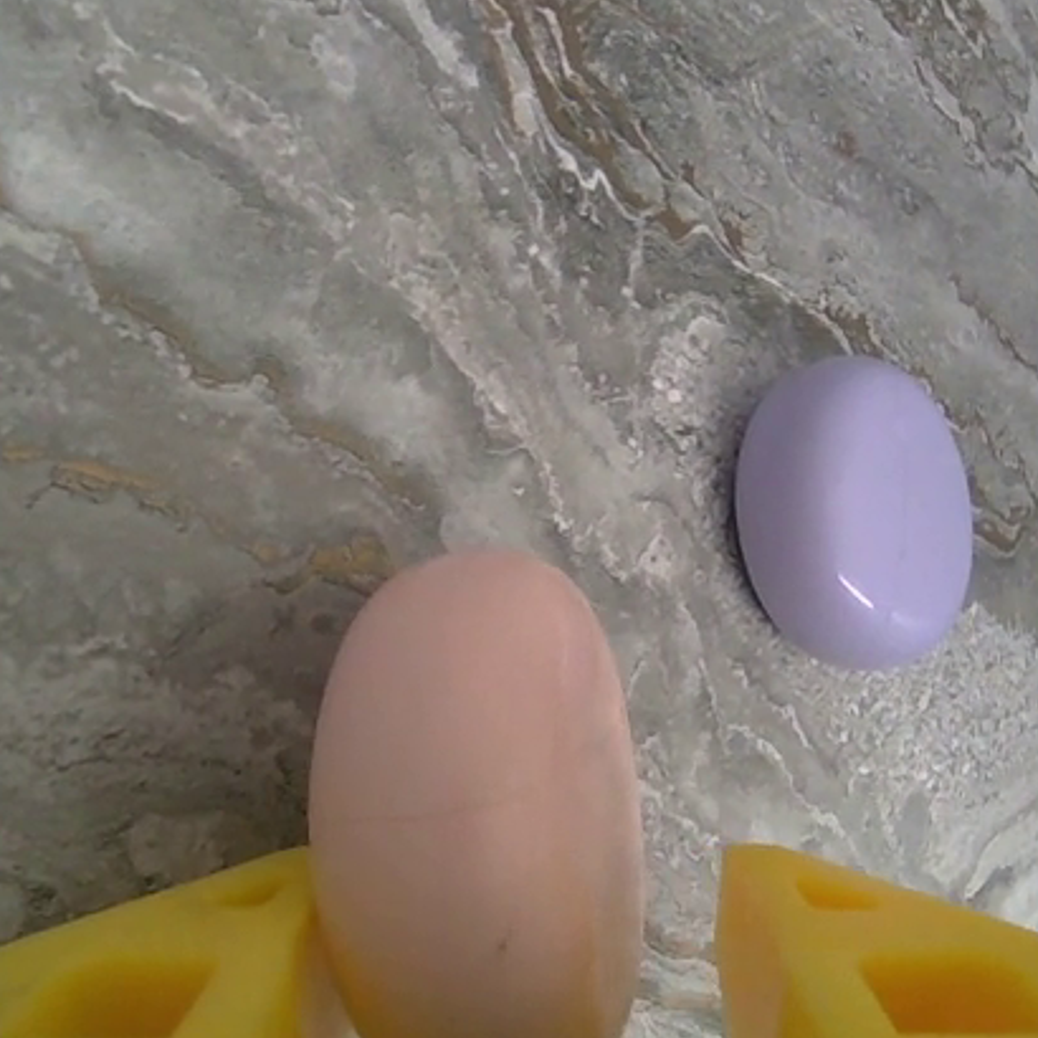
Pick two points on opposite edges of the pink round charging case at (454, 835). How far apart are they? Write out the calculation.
True span ≈ 2.7 cm
Edges: (311, 854), (640, 811)
Span in the image = √((640 − 311)² + (854 − 811)²) = 332 px
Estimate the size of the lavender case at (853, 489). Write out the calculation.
True span ≈ 4.7 cm
Edges: (853, 358), (853, 667)
Span in the image = 667 − 358 = 309 px
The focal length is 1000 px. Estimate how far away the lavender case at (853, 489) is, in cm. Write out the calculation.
Depth = focal length × true span ÷ span in the image = 1000 × 4.7 ÷ 309 = 15.2 cm
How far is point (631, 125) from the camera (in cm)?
14.9
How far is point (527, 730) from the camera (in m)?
0.076
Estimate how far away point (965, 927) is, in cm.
7.1
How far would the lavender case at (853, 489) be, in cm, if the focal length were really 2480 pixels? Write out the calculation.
Depth = focal length × true span ÷ span in the image = 2480 × 4.7 ÷ 309 = 37.7 cm
